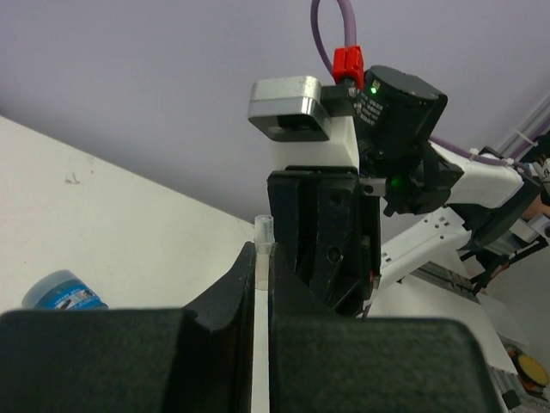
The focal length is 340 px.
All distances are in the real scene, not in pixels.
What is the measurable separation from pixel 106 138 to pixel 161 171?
0.13 m

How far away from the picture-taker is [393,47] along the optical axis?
1.925 feet

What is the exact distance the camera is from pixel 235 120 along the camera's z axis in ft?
2.24

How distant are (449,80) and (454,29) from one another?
0.277ft

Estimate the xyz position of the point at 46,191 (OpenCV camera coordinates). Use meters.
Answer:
(-0.401, -0.030, 0.569)

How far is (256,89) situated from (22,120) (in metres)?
0.76

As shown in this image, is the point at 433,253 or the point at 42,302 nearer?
the point at 42,302

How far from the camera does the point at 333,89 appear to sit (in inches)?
6.98

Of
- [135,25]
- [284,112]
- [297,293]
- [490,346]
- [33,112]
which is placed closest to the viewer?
[297,293]

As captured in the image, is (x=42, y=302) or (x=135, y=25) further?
(x=135, y=25)

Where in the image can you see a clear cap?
(263, 237)

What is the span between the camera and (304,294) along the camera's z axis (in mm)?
90

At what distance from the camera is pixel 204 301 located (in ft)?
0.28

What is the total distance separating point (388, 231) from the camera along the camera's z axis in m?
0.81

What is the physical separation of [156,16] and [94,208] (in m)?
0.36

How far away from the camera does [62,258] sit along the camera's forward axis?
19.31 inches

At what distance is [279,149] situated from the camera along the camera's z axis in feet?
0.71

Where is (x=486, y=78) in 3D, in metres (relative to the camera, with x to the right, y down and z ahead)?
(0.376, -0.237, 0.603)
